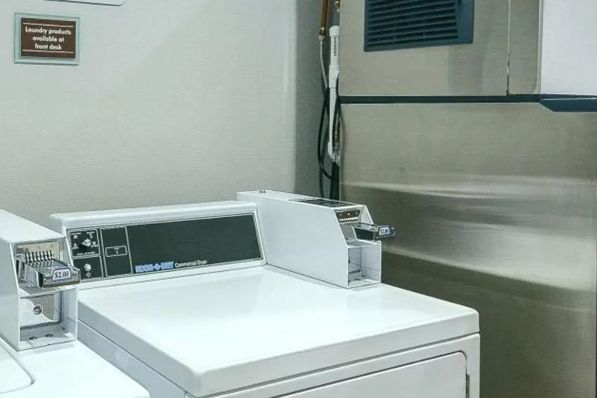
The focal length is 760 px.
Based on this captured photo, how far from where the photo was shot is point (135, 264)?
1.73 metres

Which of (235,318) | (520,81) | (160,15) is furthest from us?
(160,15)

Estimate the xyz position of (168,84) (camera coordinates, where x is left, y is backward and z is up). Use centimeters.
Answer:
(36, -206, 31)

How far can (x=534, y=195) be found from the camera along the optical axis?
5.57 ft

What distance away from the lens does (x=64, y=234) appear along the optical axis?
63.9 inches

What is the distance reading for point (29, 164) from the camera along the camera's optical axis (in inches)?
71.9

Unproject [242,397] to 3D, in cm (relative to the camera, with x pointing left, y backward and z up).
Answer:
(9, -119, -31)

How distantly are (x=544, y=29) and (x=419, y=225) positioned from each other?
1.85ft

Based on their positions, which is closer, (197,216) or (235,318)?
(235,318)

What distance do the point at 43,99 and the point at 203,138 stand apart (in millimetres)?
478

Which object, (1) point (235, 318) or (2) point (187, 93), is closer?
(1) point (235, 318)

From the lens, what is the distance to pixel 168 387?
1.21m

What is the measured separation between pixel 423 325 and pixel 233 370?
0.43m

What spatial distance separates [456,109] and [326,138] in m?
0.58

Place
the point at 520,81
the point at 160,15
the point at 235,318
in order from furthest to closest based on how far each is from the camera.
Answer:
the point at 160,15, the point at 520,81, the point at 235,318

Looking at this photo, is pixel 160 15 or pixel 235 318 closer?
pixel 235 318

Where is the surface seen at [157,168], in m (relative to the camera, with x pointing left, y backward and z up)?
(0.39, -2.05, 0.08)

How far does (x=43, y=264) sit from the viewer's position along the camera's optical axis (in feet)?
4.13

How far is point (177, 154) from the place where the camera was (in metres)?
2.09

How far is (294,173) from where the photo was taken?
7.74 feet

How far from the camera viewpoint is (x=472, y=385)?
5.03 ft

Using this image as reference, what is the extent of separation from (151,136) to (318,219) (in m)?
0.56

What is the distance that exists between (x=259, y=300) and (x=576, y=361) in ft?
2.20
